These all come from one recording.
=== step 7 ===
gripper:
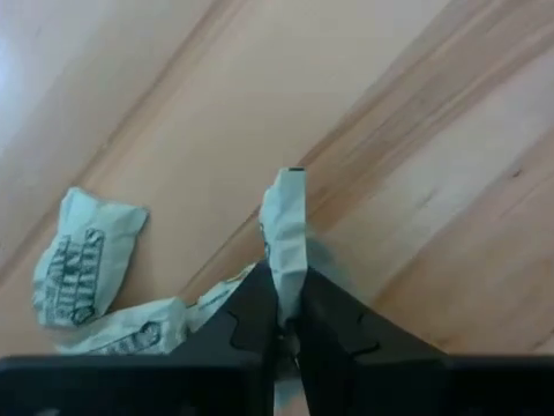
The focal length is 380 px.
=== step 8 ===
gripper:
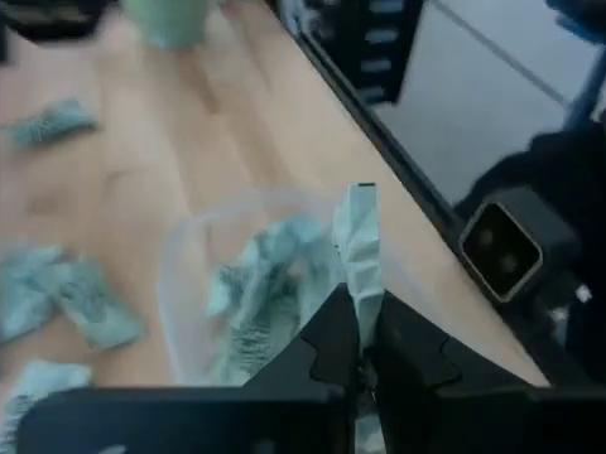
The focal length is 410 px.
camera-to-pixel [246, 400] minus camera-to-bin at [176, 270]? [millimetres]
-192
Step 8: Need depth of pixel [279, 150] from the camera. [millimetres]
296
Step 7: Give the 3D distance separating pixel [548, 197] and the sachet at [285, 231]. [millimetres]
72
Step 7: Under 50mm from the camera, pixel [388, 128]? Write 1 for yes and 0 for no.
0
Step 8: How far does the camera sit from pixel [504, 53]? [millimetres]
2234
